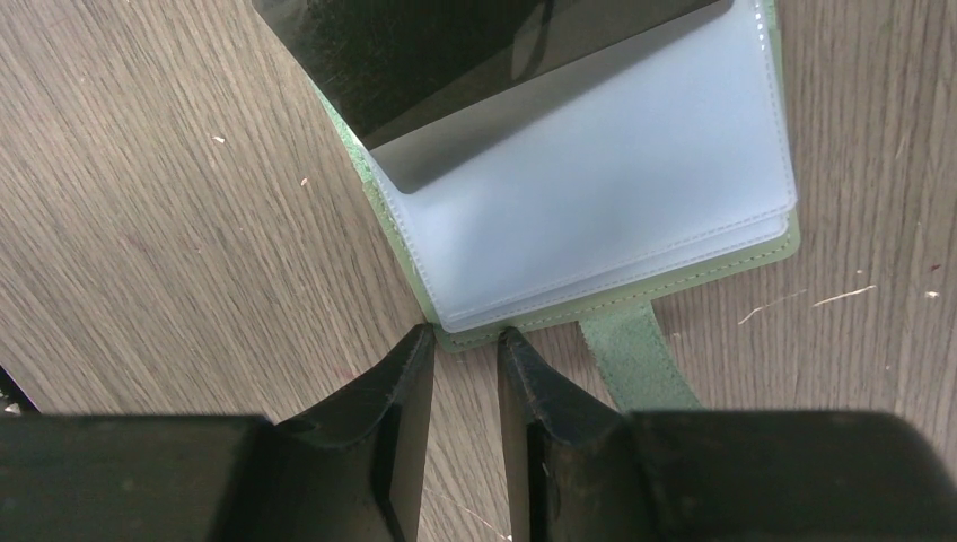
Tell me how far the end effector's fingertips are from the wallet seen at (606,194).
6.0 centimetres.
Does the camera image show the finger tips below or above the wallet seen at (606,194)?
Below.
